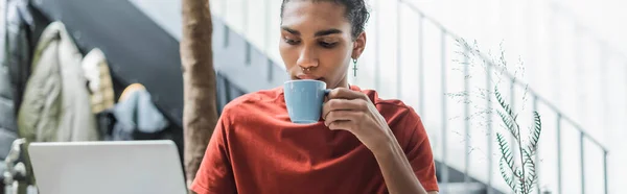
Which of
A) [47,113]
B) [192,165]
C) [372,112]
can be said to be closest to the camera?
[372,112]

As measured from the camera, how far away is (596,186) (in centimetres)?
268

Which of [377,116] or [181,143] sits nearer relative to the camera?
[377,116]

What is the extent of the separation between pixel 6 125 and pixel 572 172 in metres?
2.82

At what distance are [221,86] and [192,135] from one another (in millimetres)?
1278

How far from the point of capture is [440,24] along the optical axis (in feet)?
9.98

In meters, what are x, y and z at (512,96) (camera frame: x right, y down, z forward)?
(0.73, 0.00, 2.36)

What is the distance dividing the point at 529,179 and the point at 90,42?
305 cm

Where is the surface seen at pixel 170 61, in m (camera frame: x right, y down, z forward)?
(-0.81, -0.21, 3.67)

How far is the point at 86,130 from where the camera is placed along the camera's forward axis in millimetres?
3457

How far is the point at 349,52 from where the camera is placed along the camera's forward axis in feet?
3.82

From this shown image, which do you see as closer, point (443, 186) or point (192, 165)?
point (192, 165)

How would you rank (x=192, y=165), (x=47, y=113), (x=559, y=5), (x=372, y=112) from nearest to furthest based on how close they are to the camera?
(x=372, y=112), (x=192, y=165), (x=559, y=5), (x=47, y=113)

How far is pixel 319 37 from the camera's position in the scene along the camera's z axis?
1.10m

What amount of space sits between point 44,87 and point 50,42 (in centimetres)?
26

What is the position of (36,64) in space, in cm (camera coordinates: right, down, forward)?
(-151, -18, 352)

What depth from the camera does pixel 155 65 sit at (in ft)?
12.1

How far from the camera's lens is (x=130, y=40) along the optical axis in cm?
369

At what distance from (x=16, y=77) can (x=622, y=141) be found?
3.02 metres

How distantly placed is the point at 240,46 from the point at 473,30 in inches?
53.2

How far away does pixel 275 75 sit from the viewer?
3537 millimetres

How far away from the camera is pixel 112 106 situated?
3.56 meters
